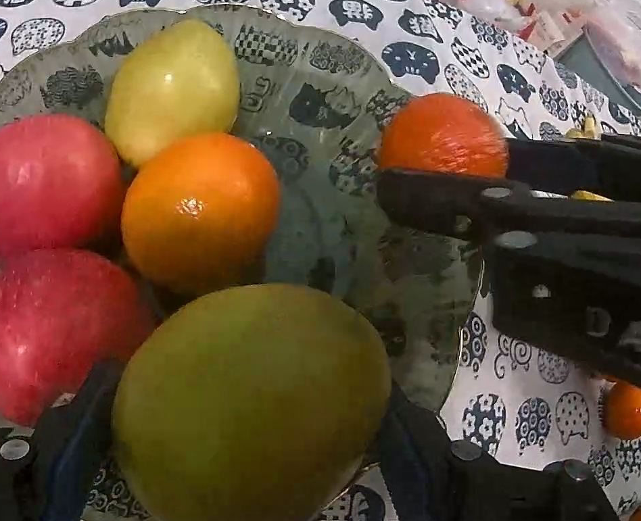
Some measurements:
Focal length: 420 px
[request] Who's closer to the camera, the point at x=11, y=313 or the big green mango @ x=251, y=413?
[reply] The big green mango @ x=251, y=413.
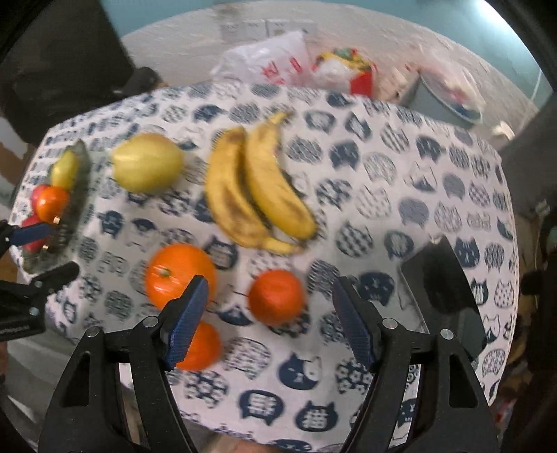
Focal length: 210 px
[request] Who's closer to the camera, the small orange @ x=276, y=296 or the table @ x=383, y=195?
[reply] The small orange.
